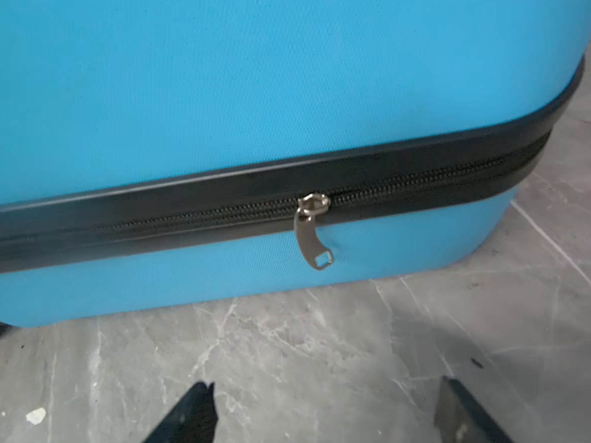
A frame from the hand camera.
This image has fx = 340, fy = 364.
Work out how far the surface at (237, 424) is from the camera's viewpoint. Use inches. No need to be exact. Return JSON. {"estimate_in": 8}
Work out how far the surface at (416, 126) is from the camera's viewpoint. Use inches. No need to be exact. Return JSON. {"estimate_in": 4}
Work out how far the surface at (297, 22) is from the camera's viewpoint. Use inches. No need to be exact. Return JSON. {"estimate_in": 3}
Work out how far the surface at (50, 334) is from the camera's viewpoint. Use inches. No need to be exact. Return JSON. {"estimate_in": 10}
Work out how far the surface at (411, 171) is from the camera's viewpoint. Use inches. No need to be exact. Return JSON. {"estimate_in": 5}
